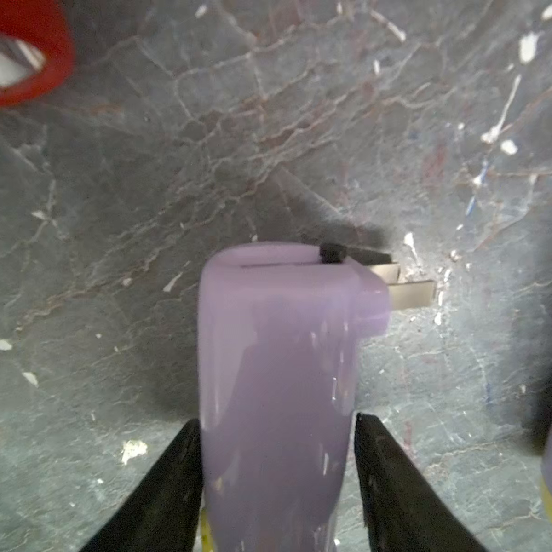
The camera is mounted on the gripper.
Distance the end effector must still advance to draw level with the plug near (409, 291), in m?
about 0.012 m
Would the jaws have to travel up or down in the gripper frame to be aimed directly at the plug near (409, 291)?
up
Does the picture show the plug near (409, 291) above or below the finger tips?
above
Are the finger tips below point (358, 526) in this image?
no
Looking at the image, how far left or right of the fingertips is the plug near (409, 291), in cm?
3.6 cm to the right
